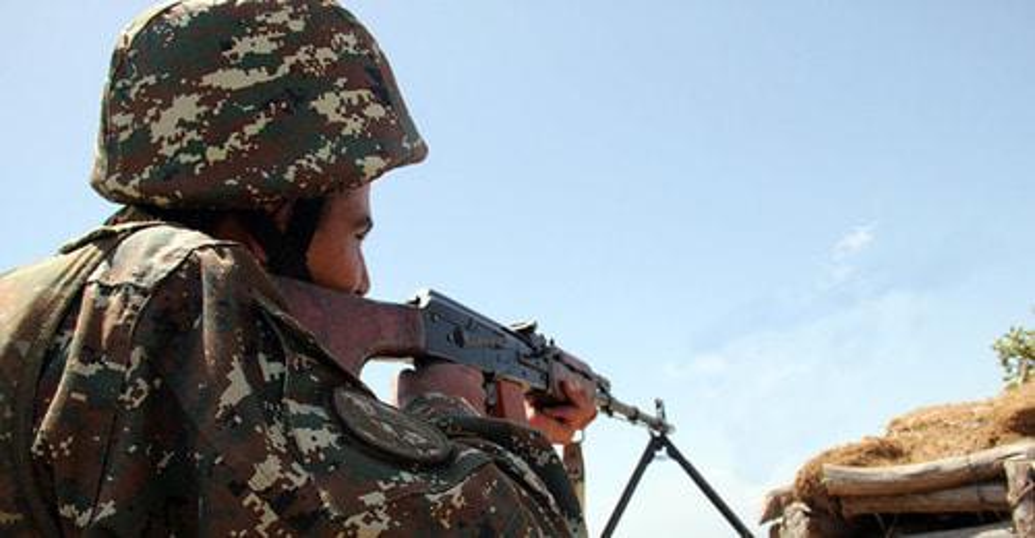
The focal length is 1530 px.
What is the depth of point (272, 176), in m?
1.276
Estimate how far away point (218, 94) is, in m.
1.293
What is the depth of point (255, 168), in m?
1.275
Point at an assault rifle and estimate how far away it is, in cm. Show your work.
Pixel: (452, 342)
Opposite edges: (282, 292), (671, 425)
Size in the image = sqrt((671 - 282)^2 + (425 - 292)^2) = 411 px
Real size ≈ 46.0 cm
Distance from the camera = focal length * real size / size in the image = 1530 * 46.0 / 411 = 171.2 cm
